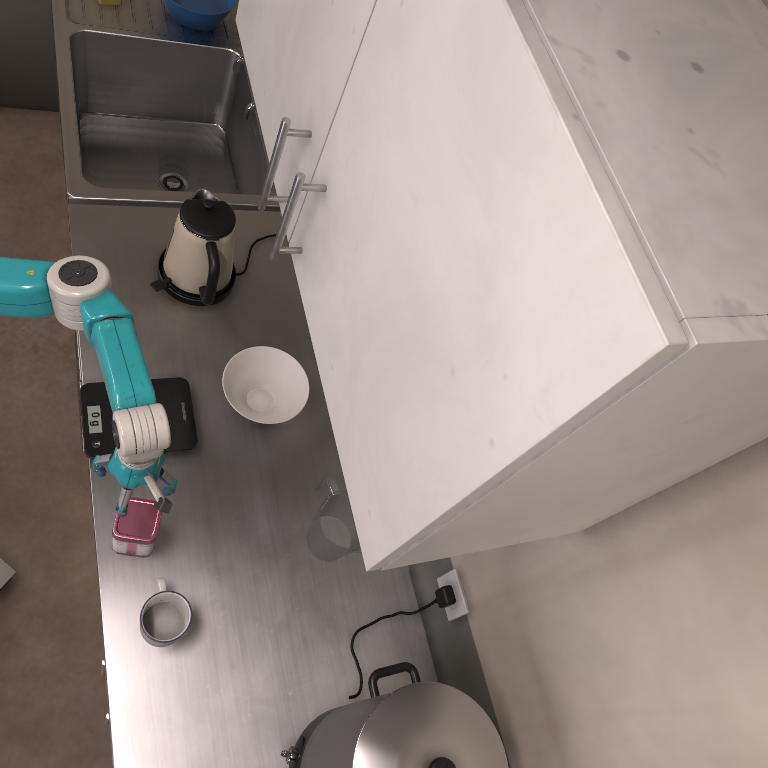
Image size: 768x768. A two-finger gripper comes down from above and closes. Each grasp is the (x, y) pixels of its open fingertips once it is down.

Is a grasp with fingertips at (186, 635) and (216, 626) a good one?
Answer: No

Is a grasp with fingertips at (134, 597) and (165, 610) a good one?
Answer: Yes

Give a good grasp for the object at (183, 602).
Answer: [[139, 604], [191, 602]]

